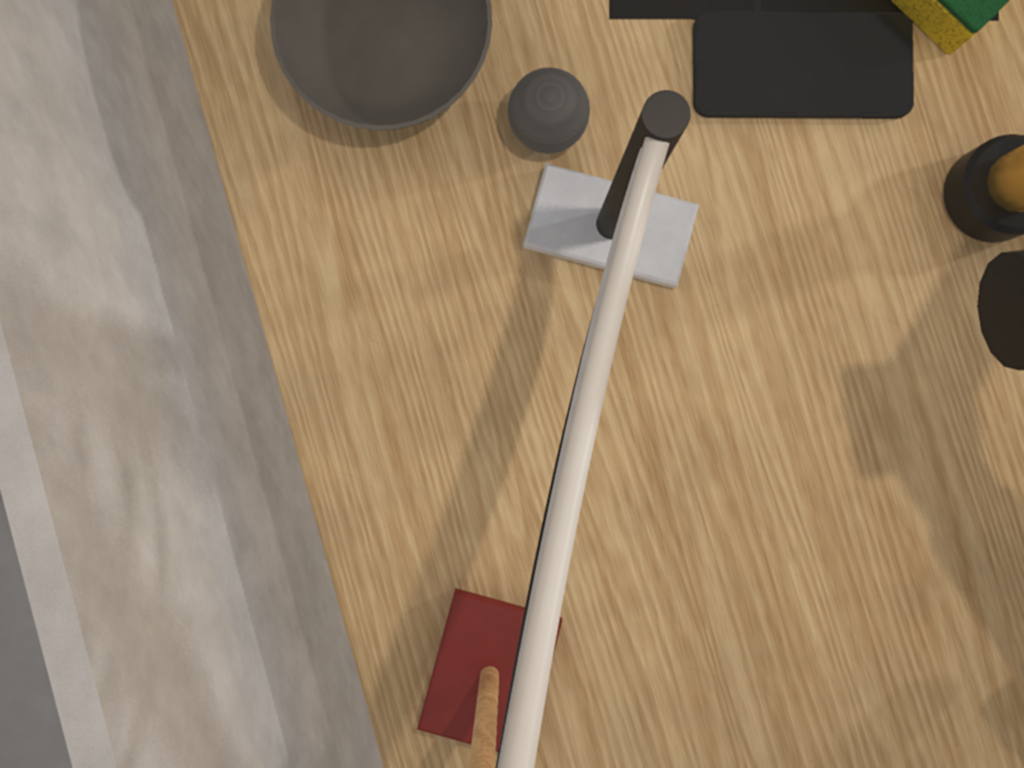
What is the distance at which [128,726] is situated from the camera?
1.395ft

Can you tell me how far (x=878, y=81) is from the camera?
2.029ft

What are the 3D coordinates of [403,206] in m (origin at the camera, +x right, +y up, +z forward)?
(-0.078, 0.128, 0.623)

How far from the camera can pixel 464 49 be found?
61.1cm

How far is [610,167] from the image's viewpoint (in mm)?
625

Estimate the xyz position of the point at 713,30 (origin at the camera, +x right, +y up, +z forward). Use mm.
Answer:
(144, 253, 620)

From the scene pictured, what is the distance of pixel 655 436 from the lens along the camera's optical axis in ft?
2.02

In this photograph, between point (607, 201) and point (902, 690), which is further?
point (902, 690)

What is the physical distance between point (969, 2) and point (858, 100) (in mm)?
90

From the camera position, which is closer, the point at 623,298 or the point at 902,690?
the point at 623,298

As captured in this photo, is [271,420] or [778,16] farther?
[271,420]

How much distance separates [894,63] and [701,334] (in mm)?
237

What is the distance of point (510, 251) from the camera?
62.2 centimetres

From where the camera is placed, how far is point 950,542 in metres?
0.61

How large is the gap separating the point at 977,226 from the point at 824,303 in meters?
0.11

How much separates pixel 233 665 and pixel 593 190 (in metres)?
0.40

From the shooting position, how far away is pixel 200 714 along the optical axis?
50.6 cm

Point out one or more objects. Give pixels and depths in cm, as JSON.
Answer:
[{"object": "ball", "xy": [548, 110], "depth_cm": 57.1}, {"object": "bowl", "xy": [381, 56], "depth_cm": 62.4}]
